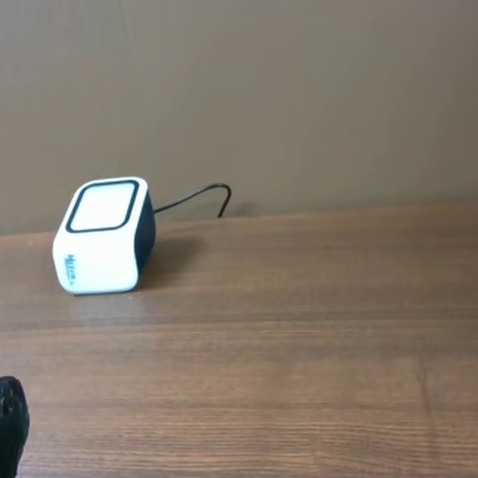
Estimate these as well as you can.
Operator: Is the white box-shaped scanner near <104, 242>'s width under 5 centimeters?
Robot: no
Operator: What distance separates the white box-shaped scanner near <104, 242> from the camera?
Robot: 0.488 meters or so.
